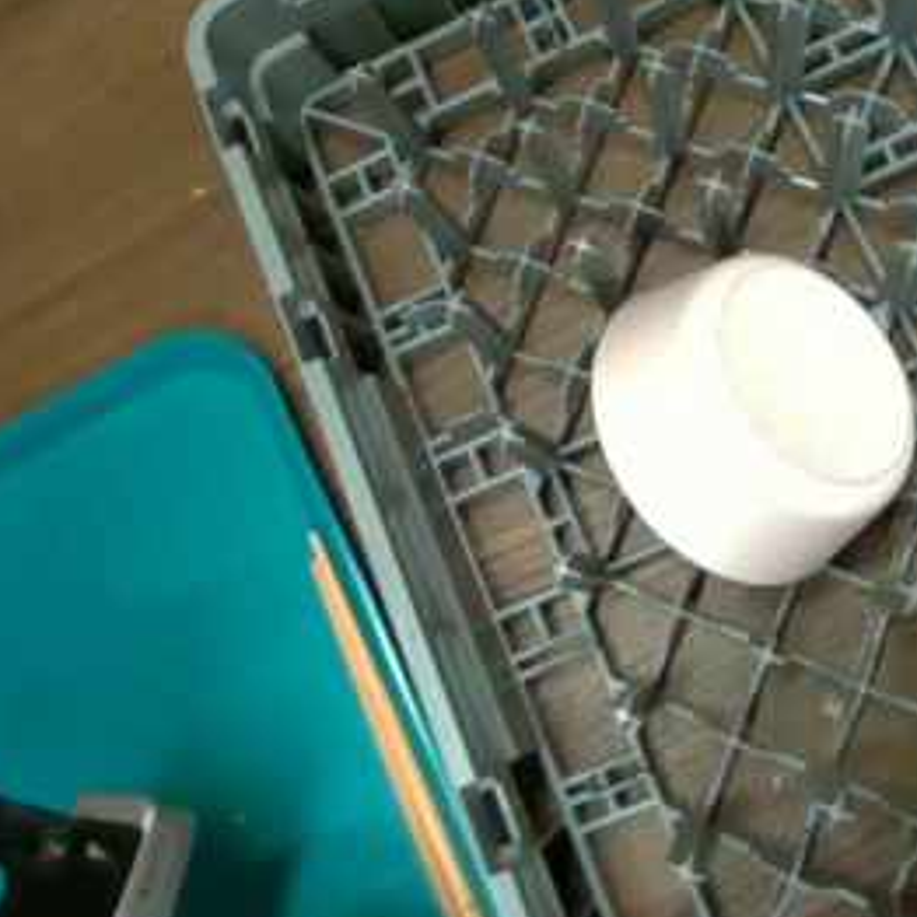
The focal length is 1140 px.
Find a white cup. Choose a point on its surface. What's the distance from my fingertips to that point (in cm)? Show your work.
Where the fingertips would meet: at (512, 783), depth ≈ 9.5 cm
White cup: at (754, 404), depth ≈ 36.5 cm
Ahead = object depth - fingertip depth = 36.5 - 9.5 = 27.0 cm
Right of the fingertips ≈ 7.7 cm
Down from the fingertips ≈ -2.3 cm
Distance = √(ahead² + right² + down²) = √(27.0² + 7.7² + (-2.3)²) = 28.2 cm
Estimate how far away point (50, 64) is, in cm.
60.8
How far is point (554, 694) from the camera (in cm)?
47.2
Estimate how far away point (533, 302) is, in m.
0.51
